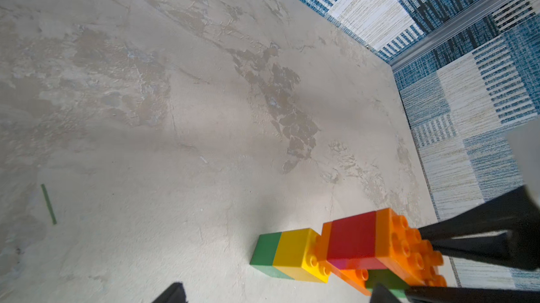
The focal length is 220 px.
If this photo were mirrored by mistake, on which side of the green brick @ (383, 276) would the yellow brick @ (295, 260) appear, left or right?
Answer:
Right.
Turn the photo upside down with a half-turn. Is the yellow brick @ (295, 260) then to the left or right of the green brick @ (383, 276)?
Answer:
Right.
